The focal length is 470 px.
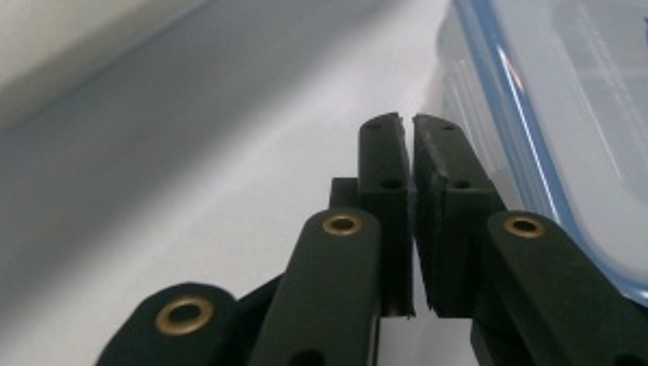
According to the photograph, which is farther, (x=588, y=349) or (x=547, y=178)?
(x=547, y=178)

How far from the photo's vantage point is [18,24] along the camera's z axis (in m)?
0.128

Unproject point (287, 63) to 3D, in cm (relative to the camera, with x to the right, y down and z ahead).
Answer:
(-1.1, -3.8, 15.0)

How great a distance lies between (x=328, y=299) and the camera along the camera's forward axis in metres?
0.060

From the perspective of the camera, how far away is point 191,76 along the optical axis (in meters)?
0.144

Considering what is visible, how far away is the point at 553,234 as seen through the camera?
7.0 cm

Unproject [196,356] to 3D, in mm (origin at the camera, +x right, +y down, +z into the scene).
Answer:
(-14, 20, 56)

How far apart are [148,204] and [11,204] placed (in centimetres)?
3.1

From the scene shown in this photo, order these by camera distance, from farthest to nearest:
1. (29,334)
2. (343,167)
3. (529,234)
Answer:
(343,167)
(29,334)
(529,234)

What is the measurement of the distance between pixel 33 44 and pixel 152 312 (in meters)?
0.096

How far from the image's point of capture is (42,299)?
11.3cm

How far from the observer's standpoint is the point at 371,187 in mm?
83

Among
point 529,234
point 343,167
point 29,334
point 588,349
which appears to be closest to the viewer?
point 588,349

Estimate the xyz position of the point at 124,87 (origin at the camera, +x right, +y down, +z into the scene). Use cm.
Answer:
(-5.7, -2.8, 14.0)

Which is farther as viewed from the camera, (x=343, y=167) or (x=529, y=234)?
(x=343, y=167)

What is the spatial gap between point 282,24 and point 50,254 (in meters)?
0.095

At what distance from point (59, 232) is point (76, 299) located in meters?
0.018

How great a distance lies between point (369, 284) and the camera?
6.2 centimetres

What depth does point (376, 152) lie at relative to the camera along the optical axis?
0.309ft

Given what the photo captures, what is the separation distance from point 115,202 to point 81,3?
56mm

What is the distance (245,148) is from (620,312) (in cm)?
10.3

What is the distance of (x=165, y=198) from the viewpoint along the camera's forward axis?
0.126 metres

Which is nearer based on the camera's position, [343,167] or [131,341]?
[131,341]
